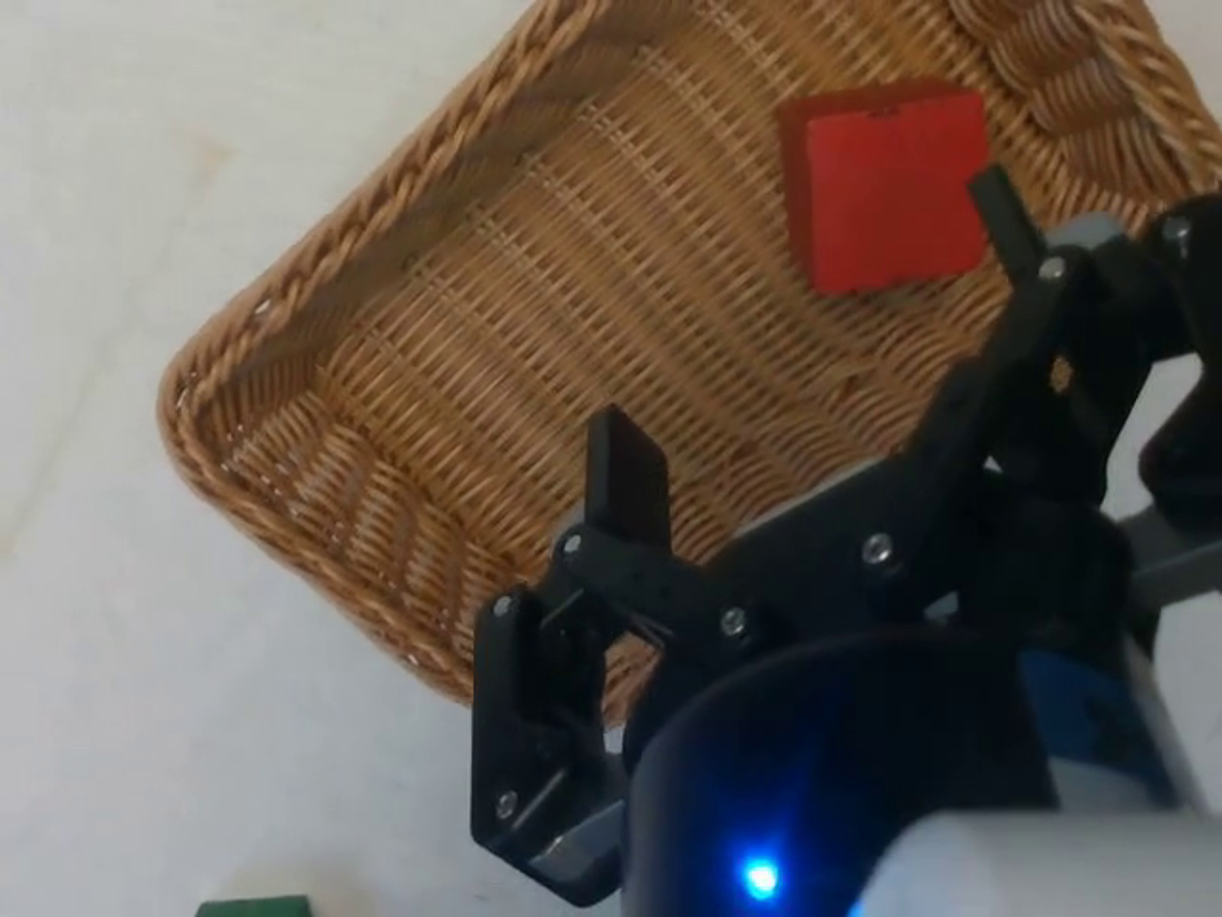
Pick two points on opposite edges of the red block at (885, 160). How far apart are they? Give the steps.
Physical size ~ 5.9 cm
Opposite edges: (877, 87), (899, 281)
Size in the image = sqrt((899 - 877)**2 + (281 - 87)**2) = 195 px
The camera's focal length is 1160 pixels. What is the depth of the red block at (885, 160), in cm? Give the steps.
Depth = focal length * physical size / size in the image = 1160 * 5.9 / 195 = 35.1 cm
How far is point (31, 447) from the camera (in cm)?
43.3
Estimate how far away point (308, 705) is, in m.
0.480
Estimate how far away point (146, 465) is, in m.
0.436
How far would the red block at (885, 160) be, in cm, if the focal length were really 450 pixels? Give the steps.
Depth = focal length * physical size / size in the image = 450 * 5.9 / 195 = 13.6 cm
